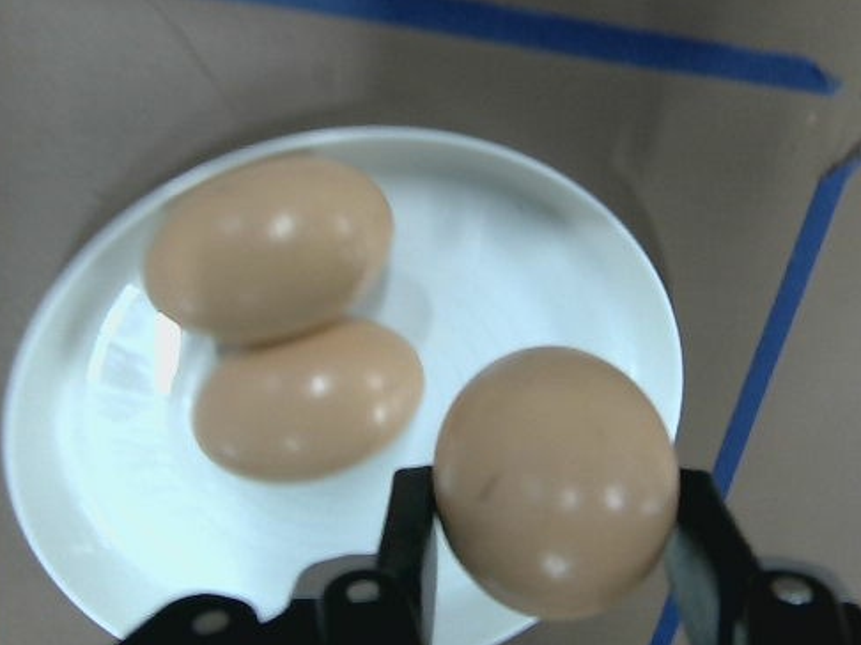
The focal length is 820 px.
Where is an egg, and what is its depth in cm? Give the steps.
Pixel: (555, 481)
Edge pixels: (480, 372), (631, 592)
Apparent size = sqrt((631 - 480)**2 + (592 - 372)**2) = 267 px
Real size ~ 4.0 cm
Distance = focal length * real size / apparent size = 820 * 4.0 / 267 = 12.3 cm
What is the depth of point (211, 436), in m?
0.196
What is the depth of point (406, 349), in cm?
21.0
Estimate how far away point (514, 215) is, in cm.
22.5
